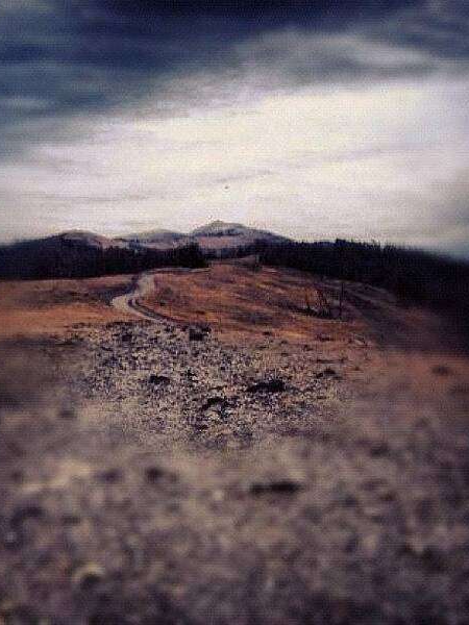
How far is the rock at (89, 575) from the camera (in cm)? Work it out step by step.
Edges: (73, 576), (105, 576)
Real span ≈ 27.1 cm
Span in the image = 105 − 73 = 32 px
Focal length ≈ 580 px
Distance = focal length × real span / span in the image = 580 × 27.1 / 32 = 491.2 cm
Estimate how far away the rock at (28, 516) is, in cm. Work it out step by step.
Edges: (10, 520), (43, 508)
Real span ≈ 32.9 cm
Span in the image = √((43 − 10)² + (520 − 508)²) = 35 px
Distance = focal length × real span / span in the image = 580 × 32.9 / 35 = 545.2 cm
